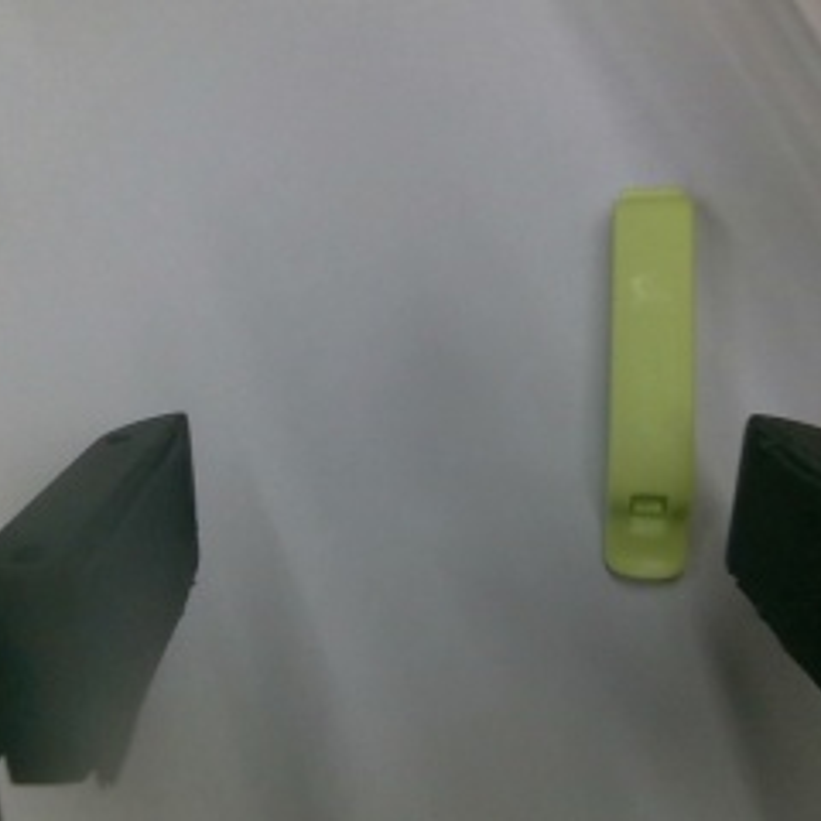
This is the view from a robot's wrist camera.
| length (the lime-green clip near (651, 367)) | 2.6 inches |
